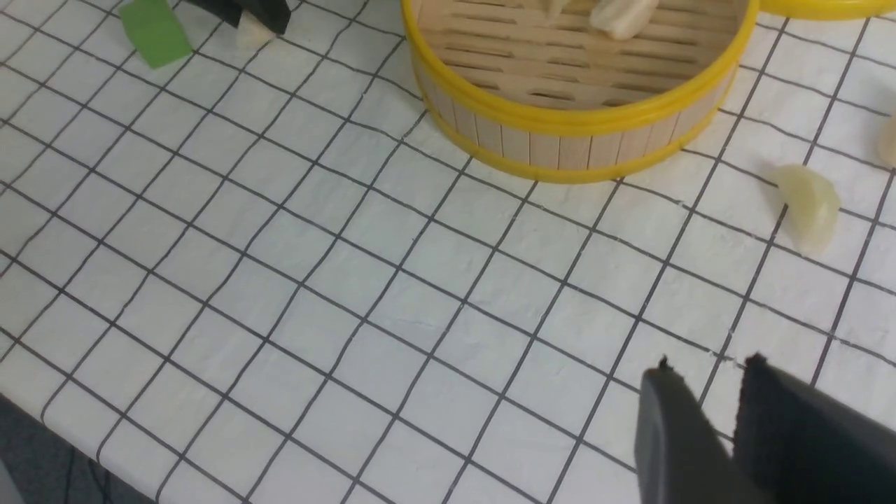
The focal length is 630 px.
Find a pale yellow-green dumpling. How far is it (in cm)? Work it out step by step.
Pixel: (810, 197)
Edge pixels: (799, 165), (825, 248)
Apparent size = √((825 - 799)² + (248 - 165)²) = 87 px
Actual size ≈ 5.2 cm
Depth = focal length · actual size / apparent size = 630 · 5.2 / 87 = 37.7 cm
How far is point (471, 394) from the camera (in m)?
0.368
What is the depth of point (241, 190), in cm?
44.3
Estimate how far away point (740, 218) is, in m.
0.395
